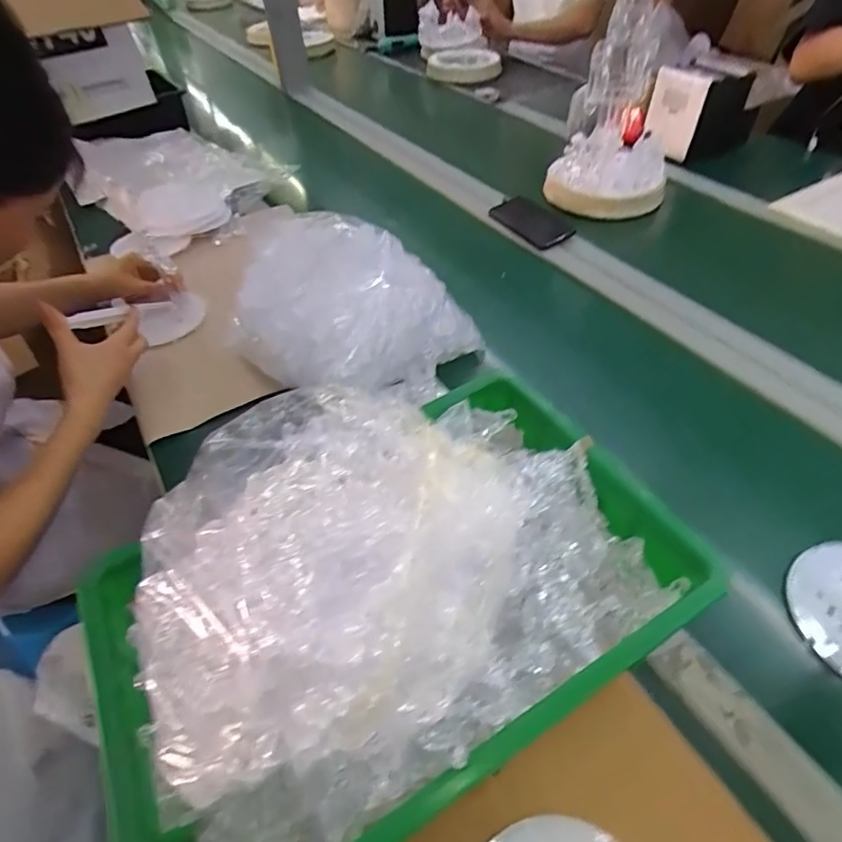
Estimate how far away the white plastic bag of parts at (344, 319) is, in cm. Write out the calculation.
Edges: (232, 335), (482, 337)
Actual size ≈ 31.1 cm
Size in pixels = √((482 − 232)² + (337 − 335)²) = 250 px
Focal length ≈ 520 px
Depth = focal length × actual size / size in pixels = 520 × 31.1 / 250 = 64.7 cm
